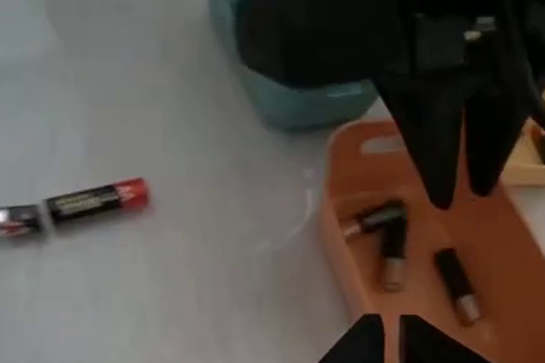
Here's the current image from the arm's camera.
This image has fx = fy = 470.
How far should the fingers shift up or down, in the wrist frame, to be in line with the orange bin at (x=524, y=336)?
Down 3.0 inches
How far do I shift left or right to line up with the red-ended battery at (x=121, y=195)?
Left 4.9 inches
Please report the left/right offset of the orange bin at (x=524, y=336) from the gripper.
Right 3.5 inches
The dark battery at (x=14, y=221): left or right of the hand?
Left
